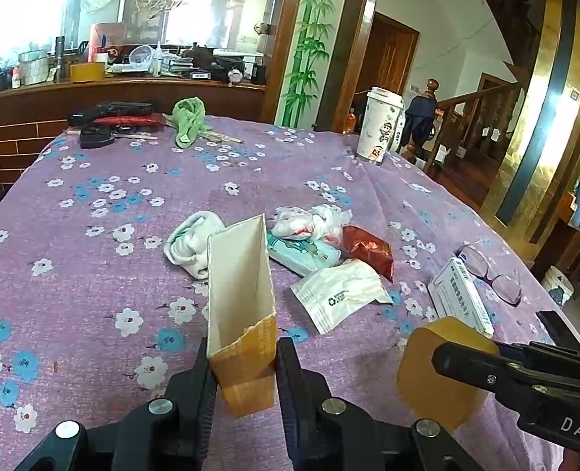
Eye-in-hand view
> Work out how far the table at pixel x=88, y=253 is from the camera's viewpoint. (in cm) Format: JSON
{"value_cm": 25.3}
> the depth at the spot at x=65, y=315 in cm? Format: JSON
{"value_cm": 19.0}
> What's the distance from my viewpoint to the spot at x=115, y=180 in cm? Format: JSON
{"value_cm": 38.0}
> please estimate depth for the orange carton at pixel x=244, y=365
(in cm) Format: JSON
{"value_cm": 9.8}
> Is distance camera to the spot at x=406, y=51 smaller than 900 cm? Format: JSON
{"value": true}
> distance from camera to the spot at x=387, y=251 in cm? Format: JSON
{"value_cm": 33.9}
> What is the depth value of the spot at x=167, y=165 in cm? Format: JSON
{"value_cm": 45.1}
